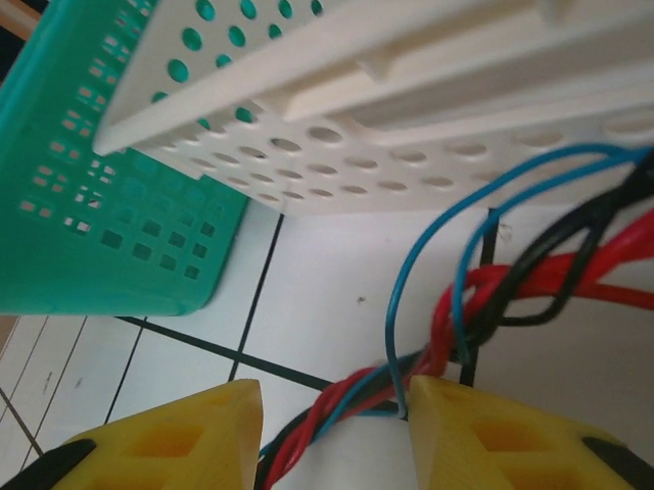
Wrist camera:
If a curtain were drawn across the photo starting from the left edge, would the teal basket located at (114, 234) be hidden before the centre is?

yes

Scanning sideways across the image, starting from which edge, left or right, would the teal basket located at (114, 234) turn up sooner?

left

